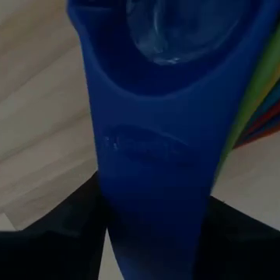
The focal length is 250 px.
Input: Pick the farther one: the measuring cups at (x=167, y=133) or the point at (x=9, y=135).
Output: The point at (x=9, y=135).
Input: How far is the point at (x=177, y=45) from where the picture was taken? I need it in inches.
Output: 2.8in.
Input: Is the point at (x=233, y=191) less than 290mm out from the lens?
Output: Yes.
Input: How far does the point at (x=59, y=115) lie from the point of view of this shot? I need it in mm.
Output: 141mm.
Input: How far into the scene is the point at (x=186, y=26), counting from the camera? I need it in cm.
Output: 6.8cm.
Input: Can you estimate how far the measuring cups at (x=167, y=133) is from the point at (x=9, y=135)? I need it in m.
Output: 0.116m.
